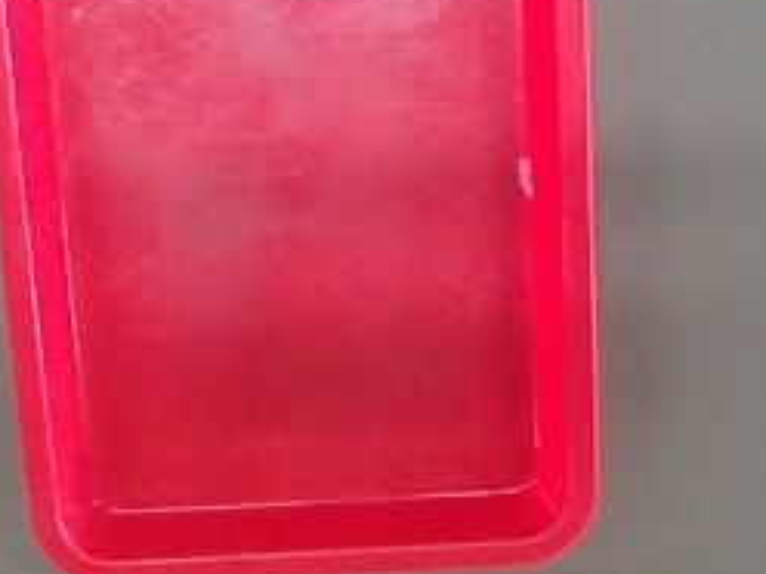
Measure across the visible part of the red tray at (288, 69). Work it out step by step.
True span ~ 26.4 cm
Edges: (2, 225), (588, 194)
Apparent span = sqrt((588 - 2)**2 + (225 - 194)**2) = 587 px
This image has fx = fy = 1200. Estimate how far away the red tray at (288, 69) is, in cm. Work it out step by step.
Distance = focal length * true span / apparent span = 1200 * 26.4 / 587 = 54.0 cm
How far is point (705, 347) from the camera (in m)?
0.573
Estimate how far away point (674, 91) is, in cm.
55.2
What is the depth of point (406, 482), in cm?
58.3
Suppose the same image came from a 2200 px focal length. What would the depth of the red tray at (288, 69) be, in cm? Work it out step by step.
Distance = focal length * true span / apparent span = 2200 * 26.4 / 587 = 98.9 cm
